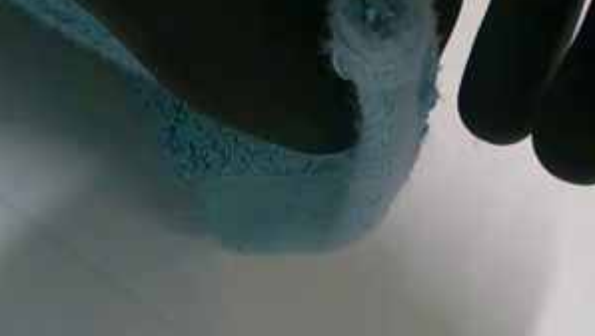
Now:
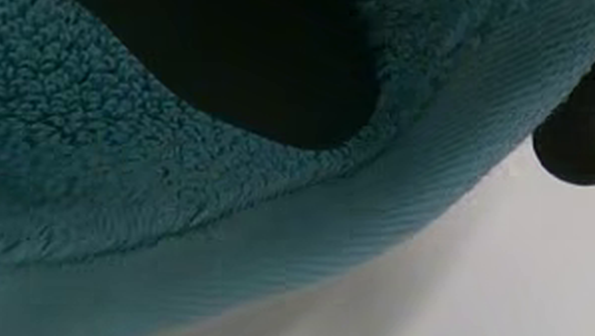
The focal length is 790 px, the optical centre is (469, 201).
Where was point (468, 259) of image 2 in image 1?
[591, 242]
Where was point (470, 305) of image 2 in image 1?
out of view
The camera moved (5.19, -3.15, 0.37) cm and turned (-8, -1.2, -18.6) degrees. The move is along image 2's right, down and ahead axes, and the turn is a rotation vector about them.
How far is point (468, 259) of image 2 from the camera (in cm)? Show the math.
Same point in image 1: (591, 242)
Lens distortion: small
With the camera's turn undone = (591, 242) rotated by (8, 1.2, 18.6) degrees = (606, 173)
Disparity in x = 606 - 468 = 138 px
Pixels from centre = 606 - 469 = 137 px
Depth = (focal length * move right - pixels from centre * move ahead) / disparity = (790 * 5.19 - 137 * 0.37) / 138 = (4100.1 - 50.69) / 138 = 4049.41 / 138 = 29.3 cm
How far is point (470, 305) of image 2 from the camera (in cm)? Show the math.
Same point in image 1: out of view, so can't triangulate
Estimated depth: about 28.4 cm
